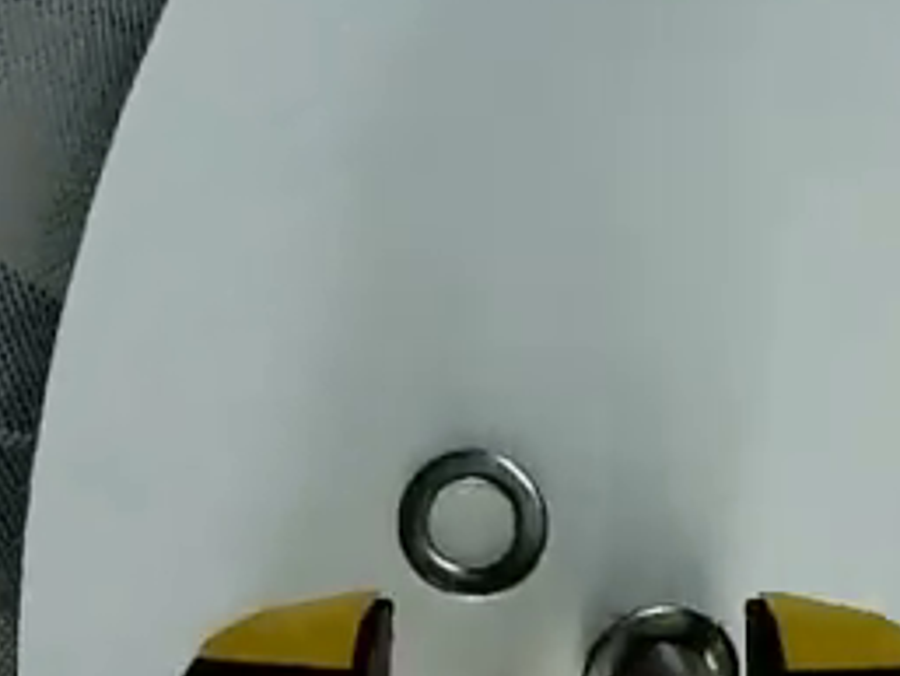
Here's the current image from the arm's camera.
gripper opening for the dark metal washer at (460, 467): 0.04 m.
